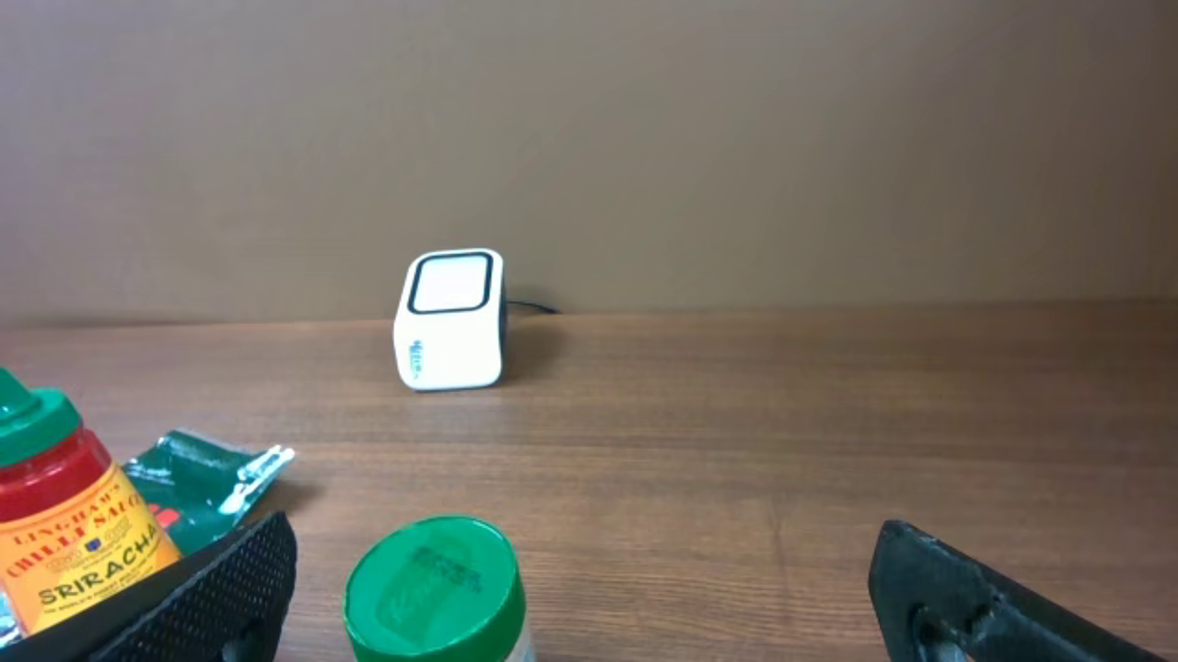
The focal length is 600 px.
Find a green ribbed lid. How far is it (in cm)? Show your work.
Location: (435, 607)
Edge pixels: (346, 589), (521, 589)
Size in the image = 521 - 346 = 175 px
Physical size ≈ 6.5 cm
Depth = focal length * physical size / size in the image = 600 * 6.5 / 175 = 22.3 cm
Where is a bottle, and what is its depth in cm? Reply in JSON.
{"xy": [83, 539], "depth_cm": 22.7}
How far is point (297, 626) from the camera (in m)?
0.31
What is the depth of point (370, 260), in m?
0.65
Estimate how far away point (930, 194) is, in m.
0.56
